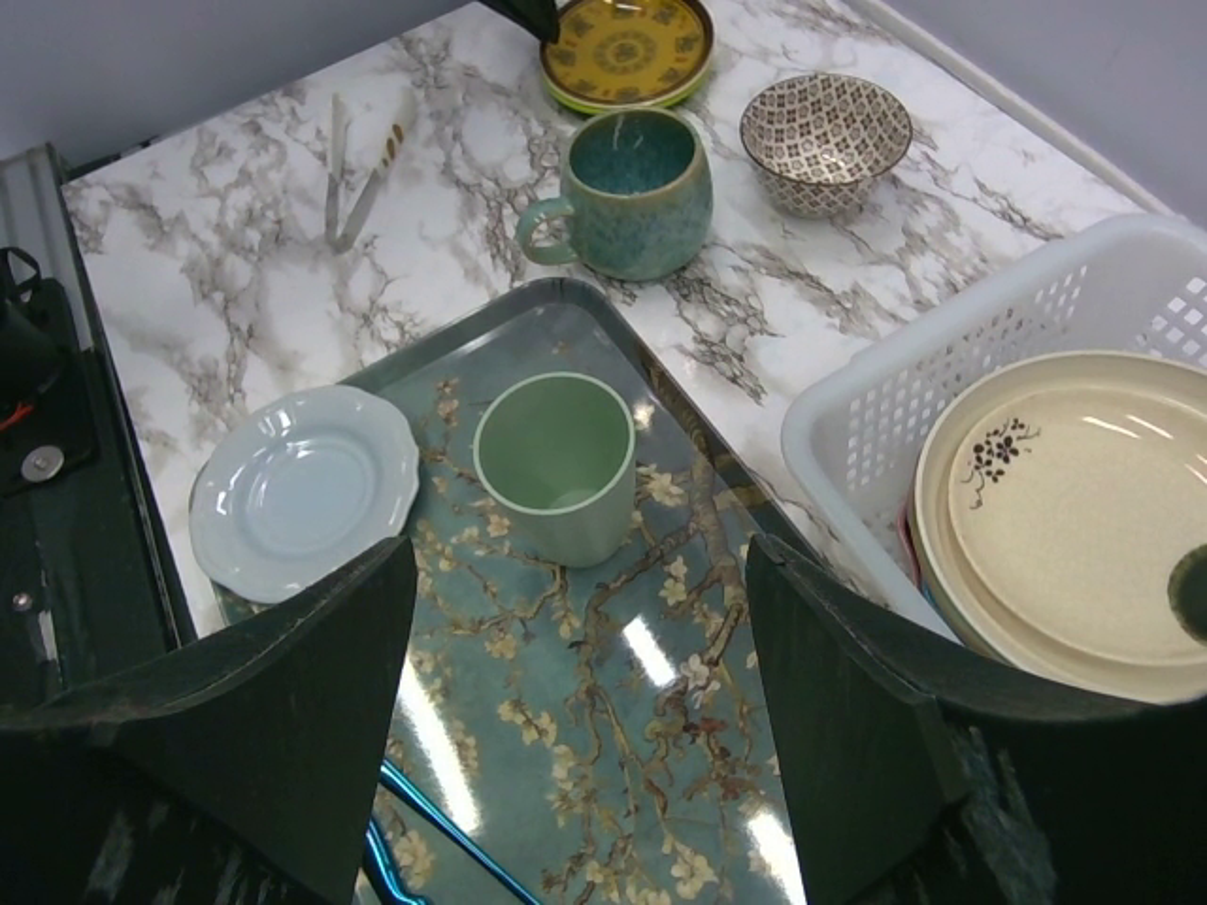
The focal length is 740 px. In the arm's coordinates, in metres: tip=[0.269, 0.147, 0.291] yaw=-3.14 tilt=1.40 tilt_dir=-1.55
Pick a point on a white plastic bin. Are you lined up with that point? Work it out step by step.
White plastic bin: pixel (1121, 283)
Going straight down, the gripper lands at: (639, 754)
Error right in the image ~ 0.277 m
Error up in the image ~ 0.229 m
Image right, in the arm's axes = (cos(yaw), sin(yaw)) = (cos(-3.14), sin(-3.14)) = (-1.000, -0.002)
Image up, in the arm's axes = (-sin(yaw), cos(yaw)) = (0.002, -1.000)
Move = error right * image right + error up * image up = 0.277 * (-1.000, -0.002) + 0.229 * (0.002, -1.000) = (-0.277, -0.230) m
Goal = tip + move = (0.269, 0.147) + (-0.277, -0.230) = (-0.008, -0.083) m
Length of the move = sqrt((-0.277)**2 + (-0.230)**2) = 0.360 m
Lined up (within 0.02 m)? 0.360 >= 0.02, so no
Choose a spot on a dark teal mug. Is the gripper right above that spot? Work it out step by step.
Dark teal mug: pixel (634, 202)
Going straight down, the gripper lands at: (639, 754)
Error right in the image ~ 0.009 m
Error up in the image ~ 0.316 m
Image right, in the arm's axes = (cos(yaw), sin(yaw)) = (cos(-3.14), sin(-3.14)) = (-1.000, -0.002)
Image up, in the arm's axes = (-sin(yaw), cos(yaw)) = (0.002, -1.000)
Move = error right * image right + error up * image up = 0.009 * (-1.000, -0.002) + 0.316 * (0.002, -1.000) = (-0.008, -0.316) m
Goal = tip + move = (0.269, 0.147) + (-0.008, -0.316) = (0.261, -0.169) m
Length of the move = sqrt((-0.008)**2 + (-0.316)**2) = 0.316 m
Lined up (within 0.02 m)? 0.316 >= 0.02, so no
